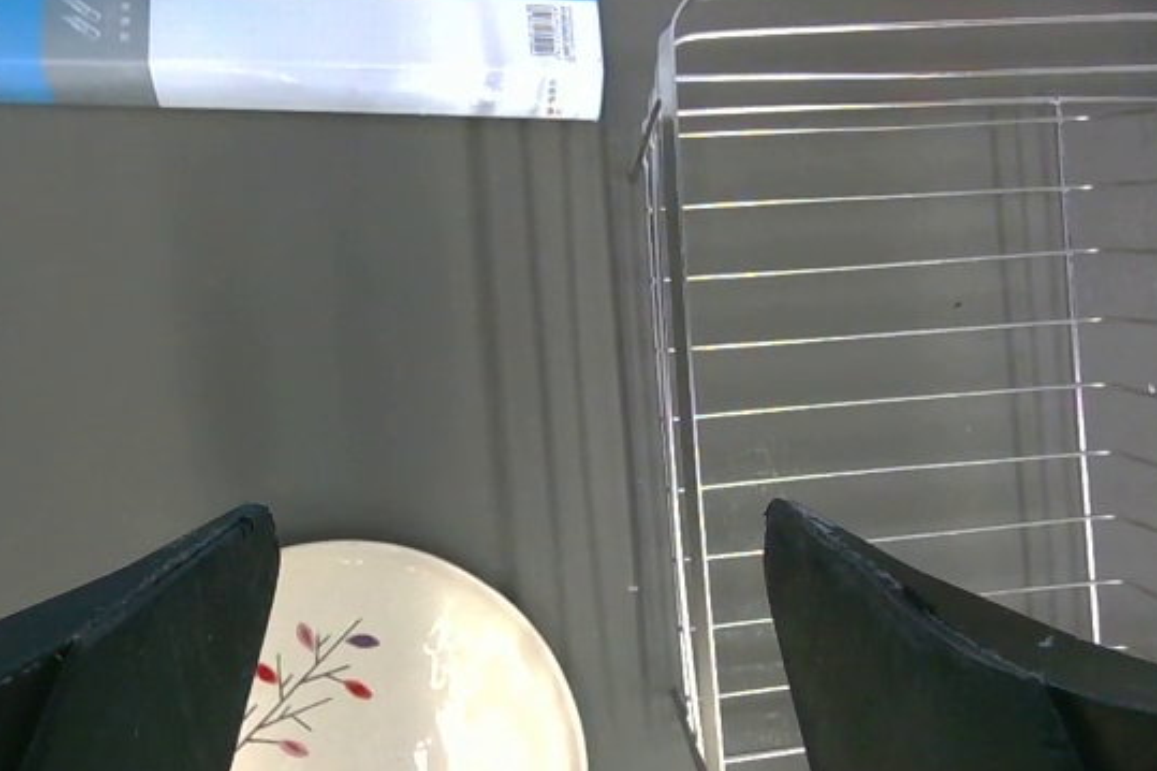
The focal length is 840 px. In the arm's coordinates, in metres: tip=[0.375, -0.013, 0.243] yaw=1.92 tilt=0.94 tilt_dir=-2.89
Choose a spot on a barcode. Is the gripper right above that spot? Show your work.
Barcode: at (550, 22)
Spot straight below the gripper: (459, 489)
Gap right in the picture ≈ 0.038 m
Gap up in the picture ≈ 0.202 m
Picture right, in the arm's axes = (cos(yaw), sin(yaw)) = (cos(1.92), sin(1.92)) = (-0.342, 0.940)
Picture up, in the arm's axes = (-sin(yaw), cos(yaw)) = (-0.940, -0.342)
Move = gap right * picture right + gap up * picture up = 0.038 * (-0.342, 0.940) + 0.202 * (-0.940, -0.342) = (-0.203, -0.033) m
New position = tip + move = (0.375, -0.013) + (-0.203, -0.033) = (0.172, -0.046) m
Distance to move = sqrt((-0.203)^2 + (-0.033)^2) = 0.206 m
Lined up (within 0.02 m)? 0.206 >= 0.02, so no
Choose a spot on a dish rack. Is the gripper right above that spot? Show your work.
Dish rack: at (917, 198)
Spot straight below the gripper: (459, 489)
Gap right in the picture ≈ 0.216 m
Gap up in the picture ≈ 0.135 m
Picture right, in the arm's axes = (cos(yaw), sin(yaw)) = (cos(1.92), sin(1.92)) = (-0.342, 0.940)
Picture up, in the arm's axes = (-sin(yaw), cos(yaw)) = (-0.940, -0.342)
Move = gap right * picture right + gap up * picture up = 0.216 * (-0.342, 0.940) + 0.135 * (-0.940, -0.342) = (-0.201, 0.157) m
New position = tip + move = (0.375, -0.013) + (-0.201, 0.157) = (0.174, 0.144) m
Distance to move = sqrt((-0.201)^2 + 0.157^2) = 0.255 m
Lined up (within 0.02 m)? 0.255 >= 0.02, so no
